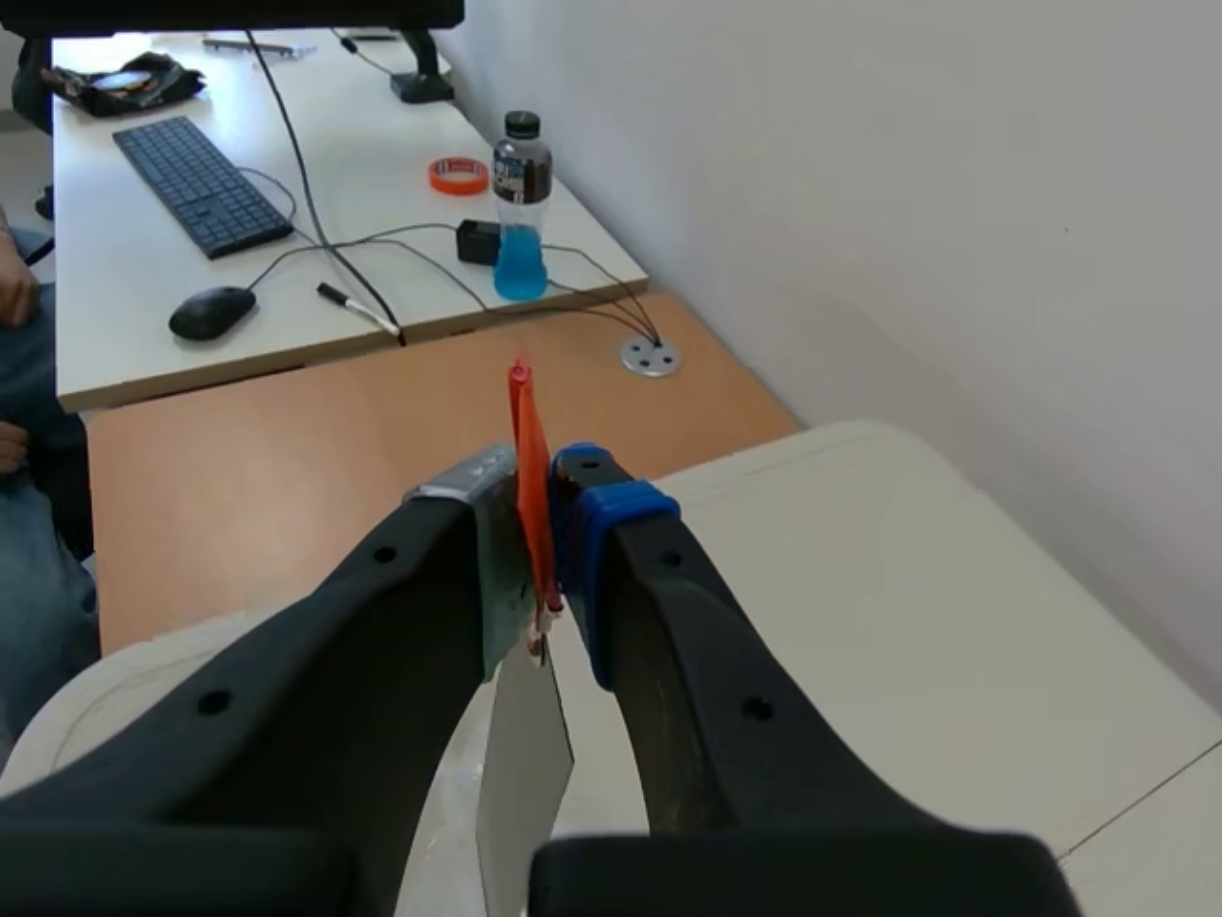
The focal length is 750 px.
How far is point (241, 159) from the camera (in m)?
1.121
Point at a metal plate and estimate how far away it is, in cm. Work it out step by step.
Location: (646, 358)
Edges: (620, 352), (680, 363)
Size in pixels = sqrt((680 - 620)**2 + (363 - 352)**2) = 61 px
Actual size ~ 7.4 cm
Distance from the camera = focal length * actual size / size in pixels = 750 * 7.4 / 61 = 91.0 cm
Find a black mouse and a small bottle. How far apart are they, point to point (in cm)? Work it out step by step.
Black mouse: at (214, 310), depth ~ 83.3 cm
Small bottle: at (520, 157), depth ~ 81.9 cm
Difference in the image plane ~ 38.3 cm
Depth difference = 83.3 - 81.9 = 1.4 cm
Total distance = sqrt(difference in the image plane**2 + depth difference**2) = sqrt(38.3**2 + 1.4**2) = 38.3 cm
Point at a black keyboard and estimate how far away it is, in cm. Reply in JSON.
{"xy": [197, 182], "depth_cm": 103.3}
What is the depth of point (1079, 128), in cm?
50.6
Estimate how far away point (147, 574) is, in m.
0.634
